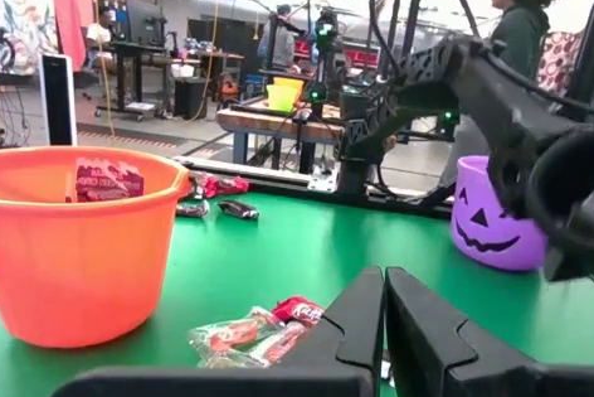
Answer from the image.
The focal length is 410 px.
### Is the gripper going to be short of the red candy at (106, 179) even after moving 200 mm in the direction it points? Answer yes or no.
yes

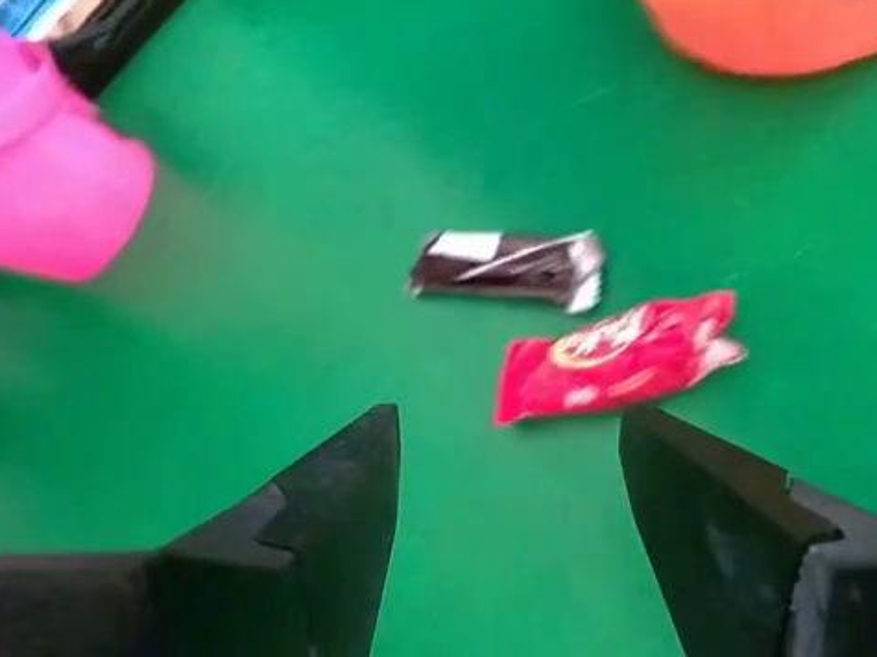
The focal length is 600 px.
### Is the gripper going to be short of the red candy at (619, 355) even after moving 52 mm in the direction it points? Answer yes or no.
yes

